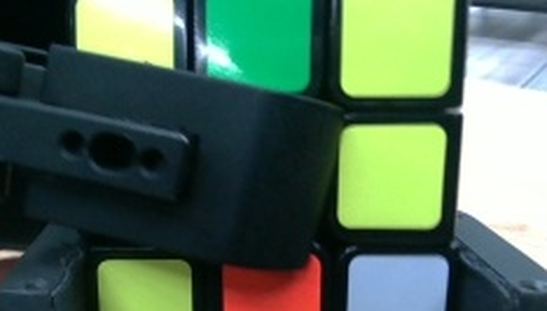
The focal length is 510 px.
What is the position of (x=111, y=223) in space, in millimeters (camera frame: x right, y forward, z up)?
(-22, 67, -9)

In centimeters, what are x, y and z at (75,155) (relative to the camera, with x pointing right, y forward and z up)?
(-2.5, 6.2, 0.0)

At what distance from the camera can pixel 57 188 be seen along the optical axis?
0.218 ft

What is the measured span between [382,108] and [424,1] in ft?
0.049

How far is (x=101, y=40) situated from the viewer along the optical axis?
2.83 inches

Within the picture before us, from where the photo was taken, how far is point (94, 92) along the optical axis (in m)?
0.063

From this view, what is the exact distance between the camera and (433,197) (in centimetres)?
7.9

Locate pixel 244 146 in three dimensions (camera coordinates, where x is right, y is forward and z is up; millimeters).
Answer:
(-4, 64, 1)

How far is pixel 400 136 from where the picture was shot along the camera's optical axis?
0.251 feet

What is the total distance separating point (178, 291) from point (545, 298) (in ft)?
0.167

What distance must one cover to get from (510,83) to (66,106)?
100.85 inches

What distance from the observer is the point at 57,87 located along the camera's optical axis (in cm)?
6.3

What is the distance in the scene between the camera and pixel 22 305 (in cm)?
6.2

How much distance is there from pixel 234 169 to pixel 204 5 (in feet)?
0.078

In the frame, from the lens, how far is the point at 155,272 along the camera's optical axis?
0.249ft

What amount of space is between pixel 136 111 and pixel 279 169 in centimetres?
2.0

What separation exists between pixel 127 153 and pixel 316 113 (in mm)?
25

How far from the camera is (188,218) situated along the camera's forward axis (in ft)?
0.217
